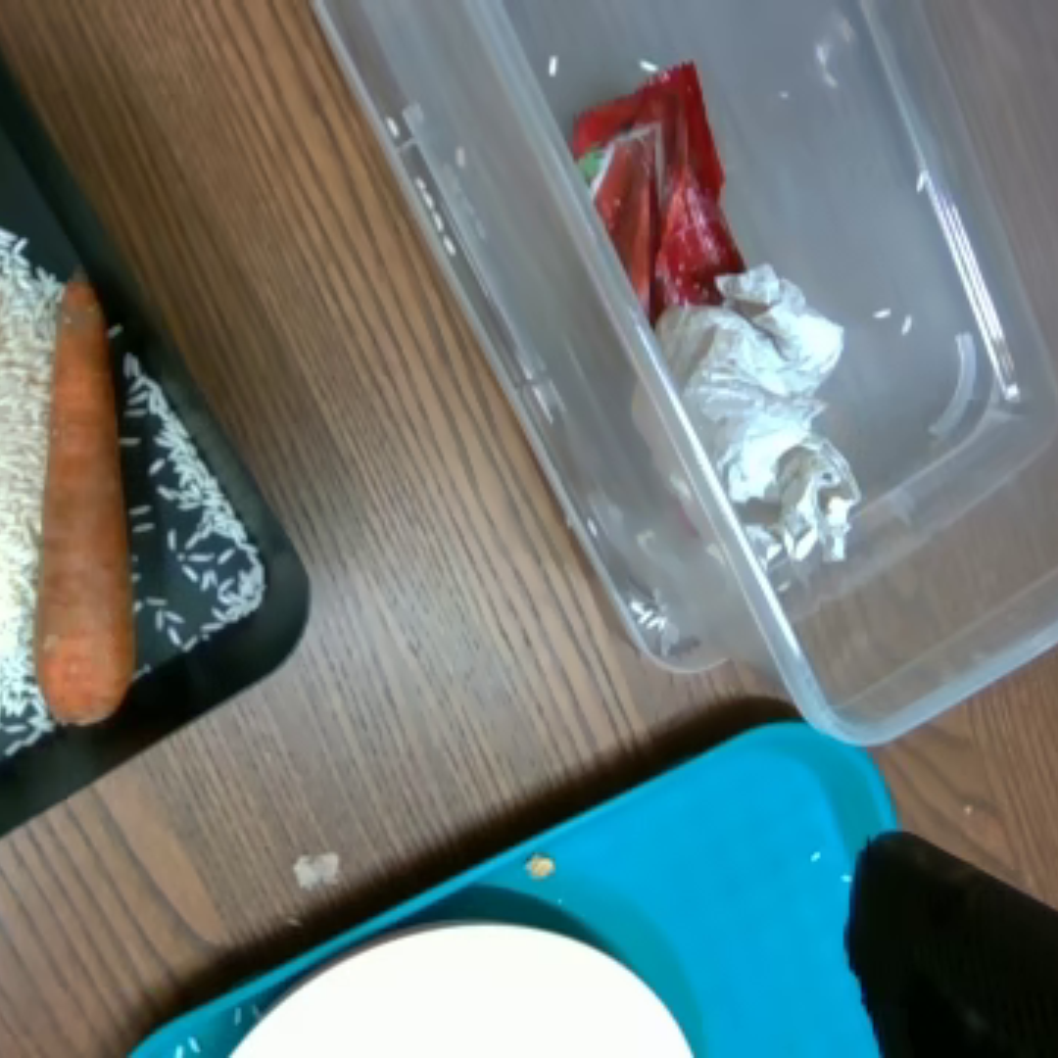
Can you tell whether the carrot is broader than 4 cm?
no
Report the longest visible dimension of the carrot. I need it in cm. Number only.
12.6
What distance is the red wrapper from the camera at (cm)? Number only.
29.0
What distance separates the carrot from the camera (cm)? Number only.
26.9
